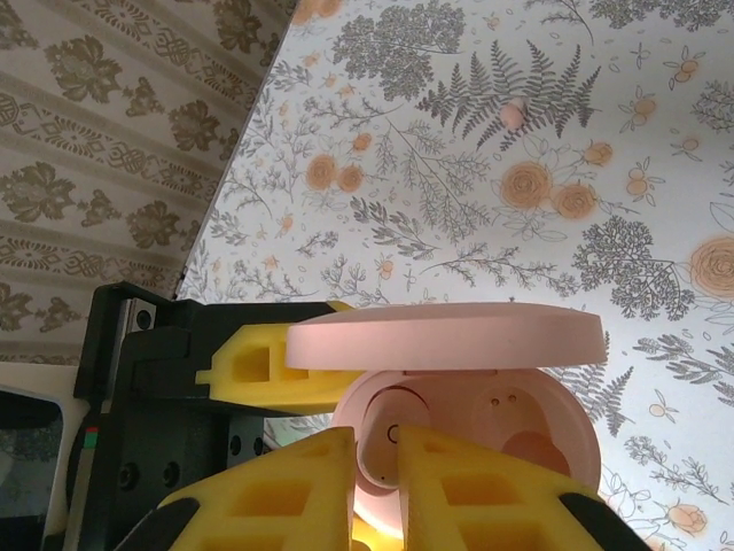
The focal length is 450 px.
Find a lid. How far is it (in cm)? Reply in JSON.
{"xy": [473, 335], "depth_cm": 6.7}
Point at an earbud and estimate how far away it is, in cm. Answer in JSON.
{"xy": [393, 408], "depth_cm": 10.2}
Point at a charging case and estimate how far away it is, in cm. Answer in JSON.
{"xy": [450, 367], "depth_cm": 6.7}
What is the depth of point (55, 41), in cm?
44.1
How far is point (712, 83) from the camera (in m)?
0.309
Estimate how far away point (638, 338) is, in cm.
30.8
